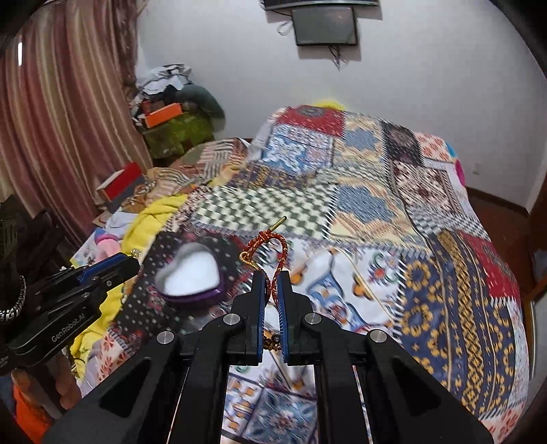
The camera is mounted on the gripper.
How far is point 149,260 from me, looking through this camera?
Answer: 0.360 metres
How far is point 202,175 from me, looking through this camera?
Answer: 0.980 metres
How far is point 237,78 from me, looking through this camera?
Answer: 1.324 metres
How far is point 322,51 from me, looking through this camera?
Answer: 0.979 metres
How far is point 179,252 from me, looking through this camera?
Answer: 0.298 metres
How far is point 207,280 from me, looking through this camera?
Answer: 0.268 metres
